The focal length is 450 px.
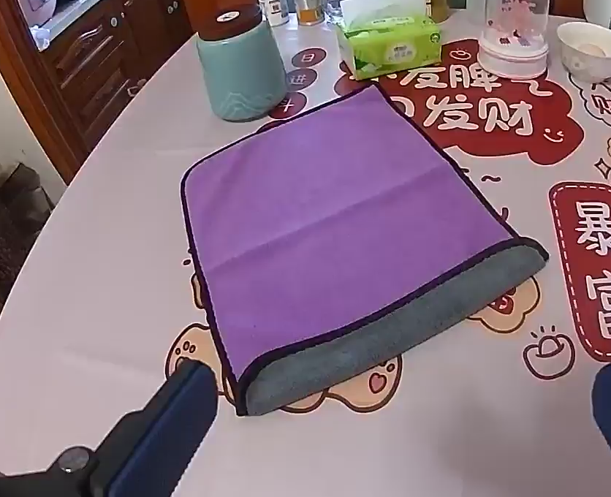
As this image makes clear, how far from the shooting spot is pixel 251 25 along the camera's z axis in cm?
51.4

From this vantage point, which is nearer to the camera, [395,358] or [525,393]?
[525,393]

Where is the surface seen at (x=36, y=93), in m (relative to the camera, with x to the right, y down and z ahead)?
(-0.864, -0.455, 1.159)

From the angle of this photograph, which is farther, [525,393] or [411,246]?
[411,246]

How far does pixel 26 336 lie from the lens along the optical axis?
0.45 meters

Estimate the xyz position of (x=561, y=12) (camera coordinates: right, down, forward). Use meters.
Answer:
(0.477, -0.468, 0.684)

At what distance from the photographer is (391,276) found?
39.5 centimetres

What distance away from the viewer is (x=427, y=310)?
0.36 meters

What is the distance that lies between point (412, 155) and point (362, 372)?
0.26m

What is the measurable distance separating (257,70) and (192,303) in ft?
1.00

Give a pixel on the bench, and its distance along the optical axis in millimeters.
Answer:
[476, 473], 281 millimeters

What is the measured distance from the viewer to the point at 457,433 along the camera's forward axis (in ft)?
0.99

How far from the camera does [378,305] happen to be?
37.9cm

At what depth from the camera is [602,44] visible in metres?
0.51

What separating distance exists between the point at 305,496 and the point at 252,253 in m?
0.23

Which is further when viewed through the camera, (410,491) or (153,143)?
(153,143)

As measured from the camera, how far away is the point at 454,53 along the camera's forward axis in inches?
24.39

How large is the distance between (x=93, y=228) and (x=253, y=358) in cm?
30.4

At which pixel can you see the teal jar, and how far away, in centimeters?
(240, 63), 53.0 centimeters

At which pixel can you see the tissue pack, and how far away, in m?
[391,42], 0.566 m
